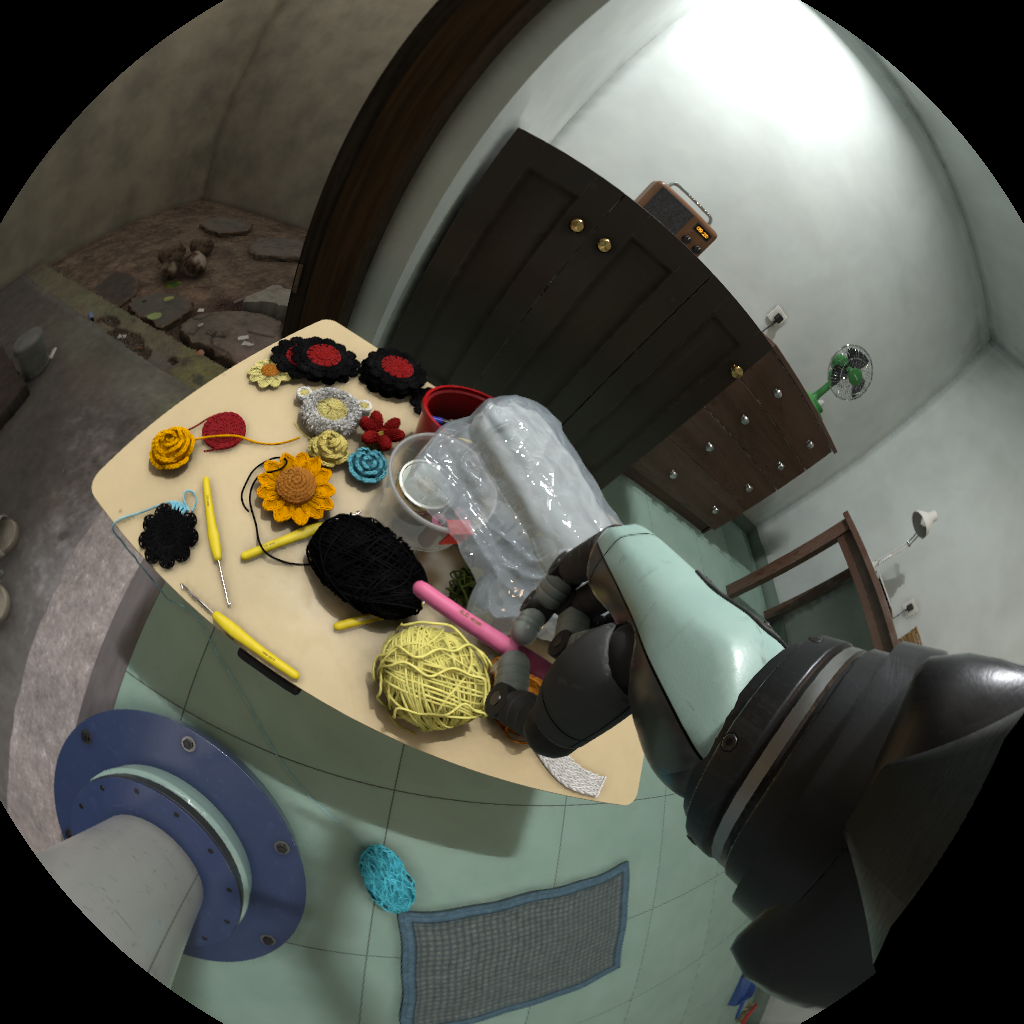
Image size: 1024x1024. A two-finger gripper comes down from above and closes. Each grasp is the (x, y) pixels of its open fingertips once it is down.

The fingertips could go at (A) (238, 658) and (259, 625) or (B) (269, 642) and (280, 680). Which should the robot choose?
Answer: A

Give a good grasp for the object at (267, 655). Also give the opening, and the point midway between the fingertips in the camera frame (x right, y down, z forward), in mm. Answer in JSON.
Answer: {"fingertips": [[225, 648], [246, 617]], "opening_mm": 35, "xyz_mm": [-239, 104, 228]}

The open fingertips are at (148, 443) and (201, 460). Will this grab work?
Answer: Yes

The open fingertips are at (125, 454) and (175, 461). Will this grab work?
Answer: No

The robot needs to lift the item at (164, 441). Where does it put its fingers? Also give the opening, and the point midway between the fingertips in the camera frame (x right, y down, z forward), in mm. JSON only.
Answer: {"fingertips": [[143, 464], [205, 438]], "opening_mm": 81, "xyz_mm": [-359, -65, 250]}

